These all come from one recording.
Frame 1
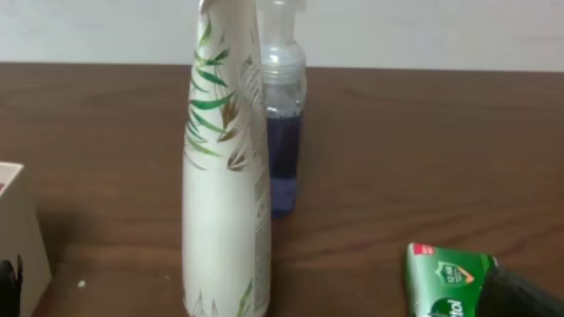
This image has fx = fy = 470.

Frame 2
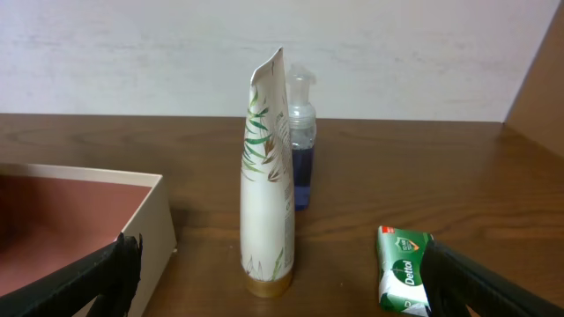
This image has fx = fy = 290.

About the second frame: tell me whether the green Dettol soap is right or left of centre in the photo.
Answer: Right.
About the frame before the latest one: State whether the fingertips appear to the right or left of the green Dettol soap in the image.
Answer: Left.
